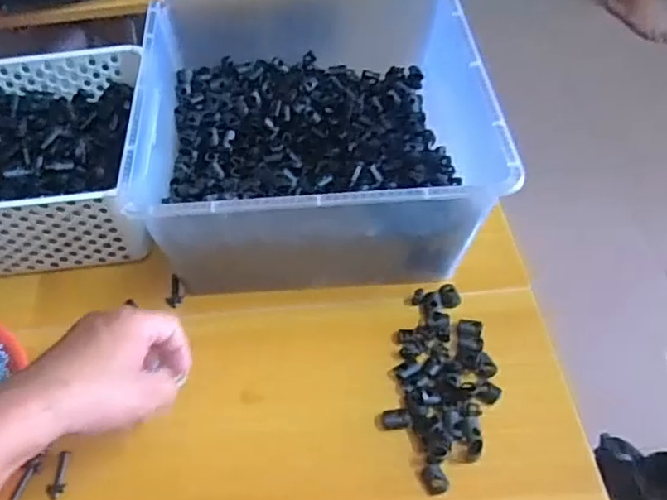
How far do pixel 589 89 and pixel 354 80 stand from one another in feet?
5.67

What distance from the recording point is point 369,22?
67.5 centimetres

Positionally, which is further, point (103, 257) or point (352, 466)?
point (103, 257)

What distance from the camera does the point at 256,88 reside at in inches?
26.65

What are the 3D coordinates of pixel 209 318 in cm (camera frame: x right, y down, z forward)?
(-10.9, 6.0, 54.9)

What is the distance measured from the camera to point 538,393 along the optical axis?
1.688 ft

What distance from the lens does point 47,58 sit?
621mm

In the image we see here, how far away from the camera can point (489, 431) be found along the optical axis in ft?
1.63

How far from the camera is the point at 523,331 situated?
55.0 centimetres

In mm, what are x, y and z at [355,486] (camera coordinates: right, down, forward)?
(16, 175, 476)

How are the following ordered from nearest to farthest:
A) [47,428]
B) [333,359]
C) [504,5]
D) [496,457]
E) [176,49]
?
[47,428] < [496,457] < [333,359] < [176,49] < [504,5]

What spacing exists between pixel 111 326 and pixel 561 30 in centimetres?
200.3

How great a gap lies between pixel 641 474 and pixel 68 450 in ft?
1.95

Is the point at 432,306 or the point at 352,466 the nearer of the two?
the point at 352,466

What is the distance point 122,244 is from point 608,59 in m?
1.99

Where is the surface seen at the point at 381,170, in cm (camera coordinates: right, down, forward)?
(4.5, -7.6, 61.9)

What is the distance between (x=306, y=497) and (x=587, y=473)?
0.661 feet

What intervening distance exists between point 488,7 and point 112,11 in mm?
1486

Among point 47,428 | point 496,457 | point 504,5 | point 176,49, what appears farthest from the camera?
point 504,5

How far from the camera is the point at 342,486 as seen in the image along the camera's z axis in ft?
1.56

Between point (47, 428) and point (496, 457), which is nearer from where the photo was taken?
point (47, 428)

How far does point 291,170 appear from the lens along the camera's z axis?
654mm

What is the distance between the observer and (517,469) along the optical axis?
47.4 centimetres
